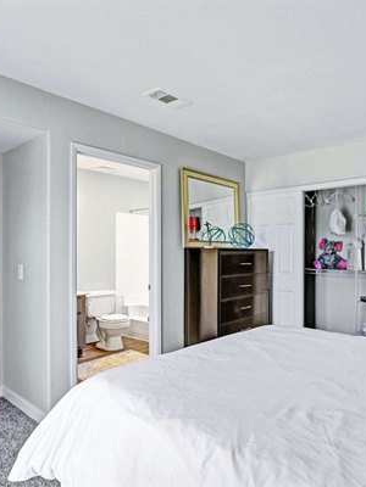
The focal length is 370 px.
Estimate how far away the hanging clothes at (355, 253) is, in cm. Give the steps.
Edge pixels: (355, 239), (356, 270)
Physical size ≈ 35.5 cm
Size in the image = √((356 - 355)² + (270 - 239)²) = 31 px
Depth = focal length · physical size / size in the image = 370 · 35.5 / 31 = 423.7 cm
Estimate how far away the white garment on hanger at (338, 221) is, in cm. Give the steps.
Edge pixels: (338, 207), (338, 235)
Physical size ≈ 33.2 cm
Size in the image = 235 - 207 = 28 px
Depth = focal length · physical size / size in the image = 370 · 33.2 / 28 = 438.7 cm
